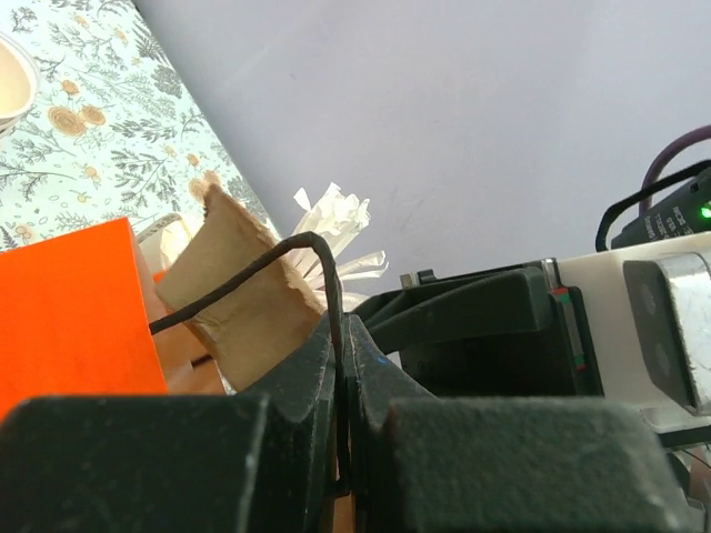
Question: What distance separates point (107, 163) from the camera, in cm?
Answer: About 52.0 centimetres.

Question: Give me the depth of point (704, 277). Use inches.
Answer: The camera is 4.2 inches from point (704, 277).

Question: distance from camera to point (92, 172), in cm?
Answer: Looks like 49.9 centimetres.

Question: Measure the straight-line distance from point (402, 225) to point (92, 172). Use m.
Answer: approx 0.441 metres

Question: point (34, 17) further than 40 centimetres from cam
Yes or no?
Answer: yes

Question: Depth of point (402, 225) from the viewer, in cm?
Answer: The depth is 71.0 centimetres.

